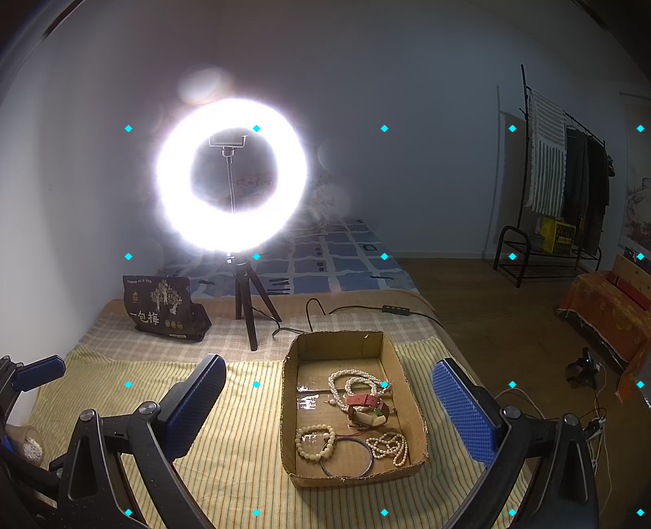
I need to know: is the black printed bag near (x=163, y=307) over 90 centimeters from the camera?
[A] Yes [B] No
[B] No
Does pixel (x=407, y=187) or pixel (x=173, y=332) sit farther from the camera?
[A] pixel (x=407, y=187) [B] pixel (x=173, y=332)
[A] pixel (x=407, y=187)
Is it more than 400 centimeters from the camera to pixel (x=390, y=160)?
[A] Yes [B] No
[B] No
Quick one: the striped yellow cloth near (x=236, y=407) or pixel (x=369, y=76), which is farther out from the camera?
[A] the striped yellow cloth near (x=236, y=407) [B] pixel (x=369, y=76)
[B] pixel (x=369, y=76)
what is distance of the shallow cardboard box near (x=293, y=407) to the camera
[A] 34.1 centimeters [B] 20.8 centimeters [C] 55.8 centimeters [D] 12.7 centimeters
[A] 34.1 centimeters
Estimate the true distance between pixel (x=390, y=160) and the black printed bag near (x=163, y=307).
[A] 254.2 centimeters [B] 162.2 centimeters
[B] 162.2 centimeters
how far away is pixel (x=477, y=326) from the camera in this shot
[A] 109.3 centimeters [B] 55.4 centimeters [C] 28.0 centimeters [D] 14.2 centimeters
[A] 109.3 centimeters
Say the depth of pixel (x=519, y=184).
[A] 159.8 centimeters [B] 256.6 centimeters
[A] 159.8 centimeters
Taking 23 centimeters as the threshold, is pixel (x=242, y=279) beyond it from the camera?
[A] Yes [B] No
[A] Yes
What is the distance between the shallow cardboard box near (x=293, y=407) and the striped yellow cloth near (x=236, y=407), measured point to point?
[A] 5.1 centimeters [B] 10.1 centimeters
[B] 10.1 centimeters
